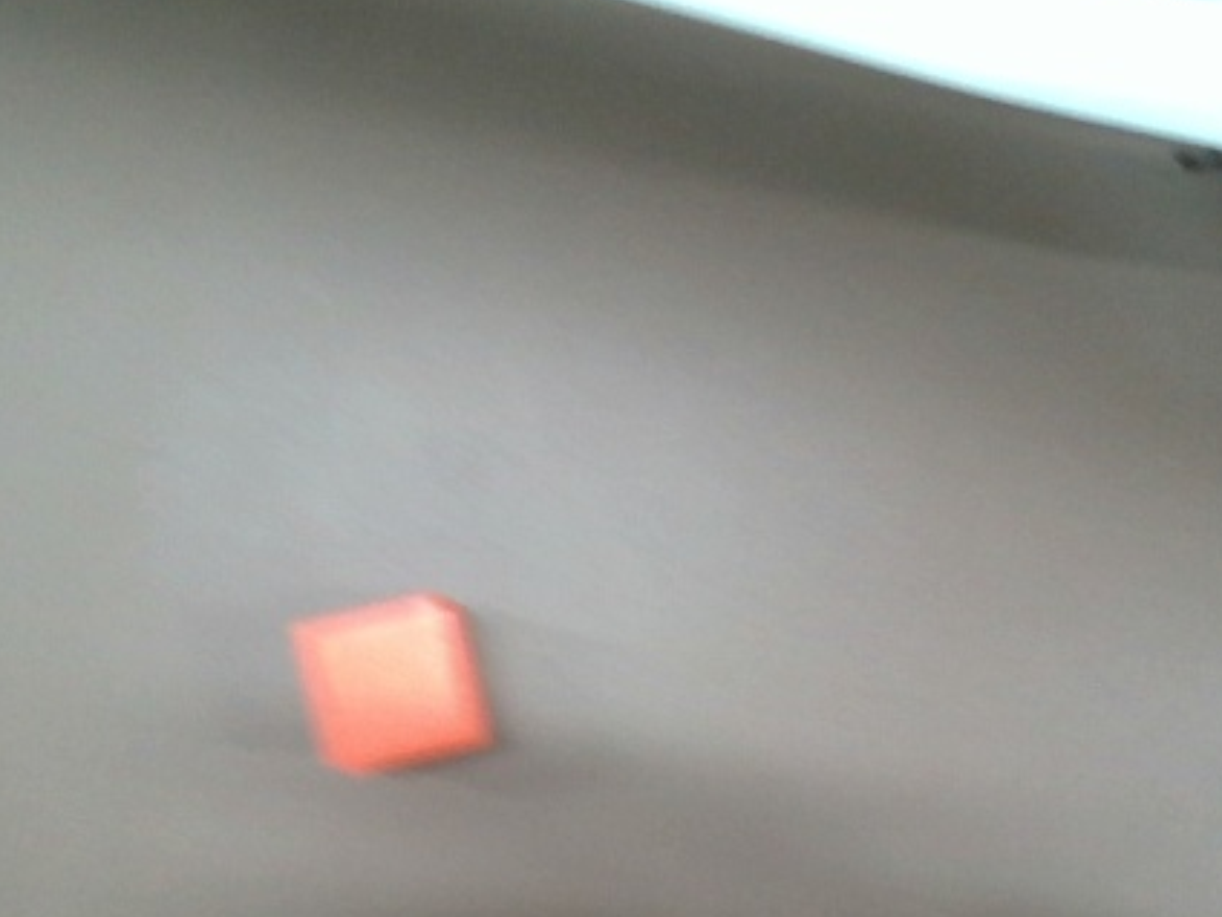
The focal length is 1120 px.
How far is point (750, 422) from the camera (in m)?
0.427
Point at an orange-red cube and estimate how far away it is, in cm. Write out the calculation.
Position in the image: (396, 699)
Edges: (310, 705), (475, 666)
Size in the image = √((475 - 310)² + (705 - 666)²) = 170 px
Real size ≈ 5.6 cm
Depth = focal length × real size / size in the image = 1120 × 5.6 / 170 = 36.9 cm
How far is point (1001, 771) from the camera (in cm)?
43.9
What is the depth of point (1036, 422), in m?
0.437
